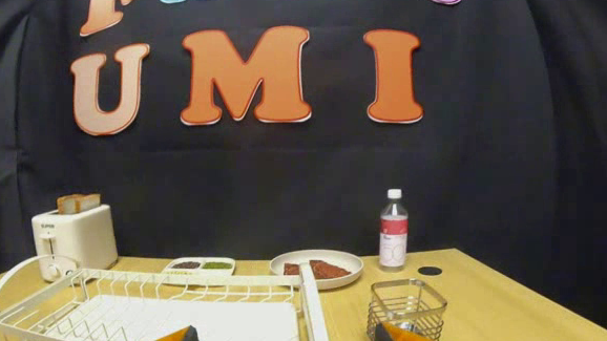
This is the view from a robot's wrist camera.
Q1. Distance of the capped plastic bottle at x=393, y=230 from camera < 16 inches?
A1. no

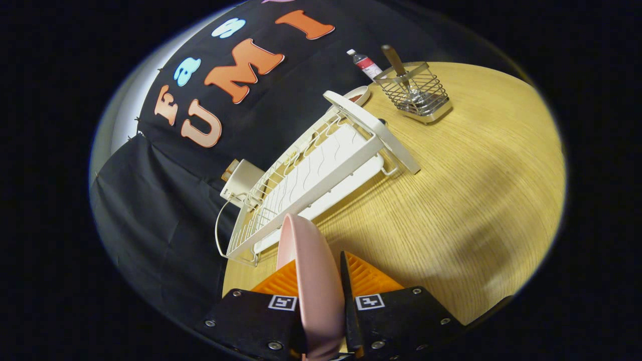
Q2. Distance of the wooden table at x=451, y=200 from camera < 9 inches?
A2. yes

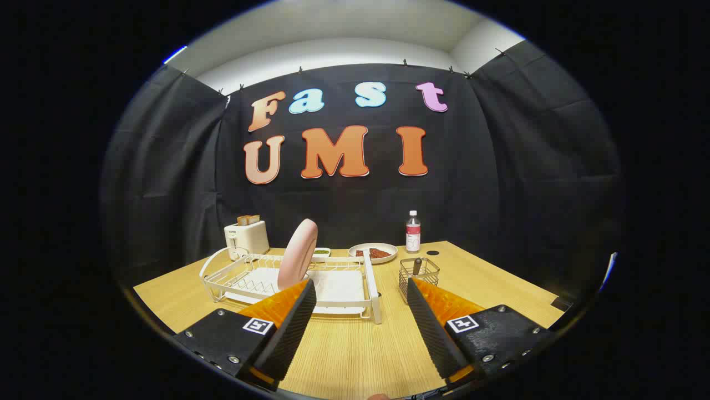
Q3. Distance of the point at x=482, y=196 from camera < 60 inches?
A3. yes

